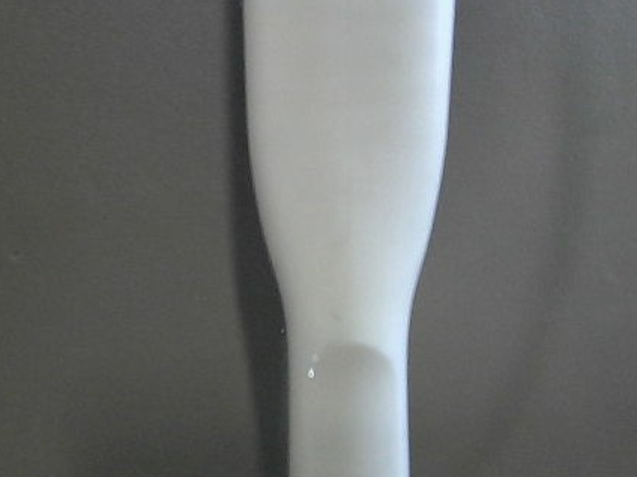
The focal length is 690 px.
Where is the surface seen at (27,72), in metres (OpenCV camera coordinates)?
(-0.082, -0.047, 0.189)

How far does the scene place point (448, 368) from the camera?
0.779ft

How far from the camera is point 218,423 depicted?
229 mm

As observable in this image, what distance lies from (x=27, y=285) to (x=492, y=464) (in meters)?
0.167

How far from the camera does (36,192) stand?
199 millimetres

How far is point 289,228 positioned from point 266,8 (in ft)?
0.177

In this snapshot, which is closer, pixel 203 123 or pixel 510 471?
pixel 203 123

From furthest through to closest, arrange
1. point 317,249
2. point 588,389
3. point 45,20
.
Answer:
point 588,389, point 45,20, point 317,249

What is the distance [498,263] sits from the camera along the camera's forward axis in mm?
229

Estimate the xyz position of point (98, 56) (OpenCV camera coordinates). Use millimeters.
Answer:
(-62, -52, 191)

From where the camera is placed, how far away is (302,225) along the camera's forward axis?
163mm

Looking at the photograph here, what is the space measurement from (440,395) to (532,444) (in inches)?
1.58

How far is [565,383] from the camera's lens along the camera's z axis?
9.68 inches

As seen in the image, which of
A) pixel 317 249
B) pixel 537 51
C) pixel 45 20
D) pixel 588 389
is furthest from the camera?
pixel 588 389

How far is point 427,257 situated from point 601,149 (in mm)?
65

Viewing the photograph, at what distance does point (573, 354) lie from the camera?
24.3 cm

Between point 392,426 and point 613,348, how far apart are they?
123 mm

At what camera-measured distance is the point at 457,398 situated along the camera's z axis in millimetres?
241

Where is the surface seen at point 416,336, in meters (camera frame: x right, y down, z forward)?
(0.032, 0.032, 0.232)

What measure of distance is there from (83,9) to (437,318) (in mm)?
145

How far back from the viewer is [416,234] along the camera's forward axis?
16.8cm

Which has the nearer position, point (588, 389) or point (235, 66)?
point (235, 66)
